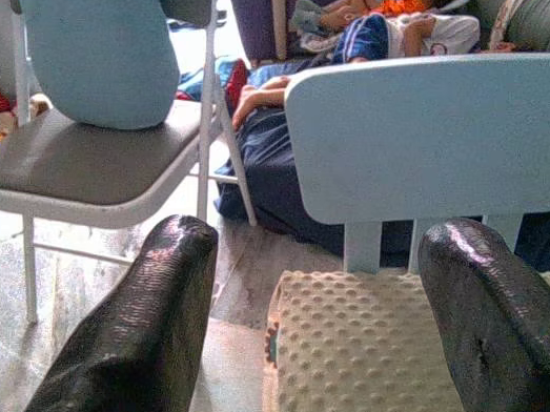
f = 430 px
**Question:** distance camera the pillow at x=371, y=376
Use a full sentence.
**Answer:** The range from the camera to the pillow at x=371, y=376 is 41.1cm.

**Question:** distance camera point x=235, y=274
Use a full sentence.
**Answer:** The range from the camera to point x=235, y=274 is 105.0cm.

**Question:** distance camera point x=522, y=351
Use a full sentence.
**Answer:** The range from the camera to point x=522, y=351 is 6.0cm.

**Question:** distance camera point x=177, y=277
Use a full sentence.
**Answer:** The range from the camera to point x=177, y=277 is 7.3cm.

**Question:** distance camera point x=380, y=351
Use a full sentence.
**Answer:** The range from the camera to point x=380, y=351 is 43.4cm.

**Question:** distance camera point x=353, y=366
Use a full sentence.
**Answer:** The range from the camera to point x=353, y=366 is 42.2cm.

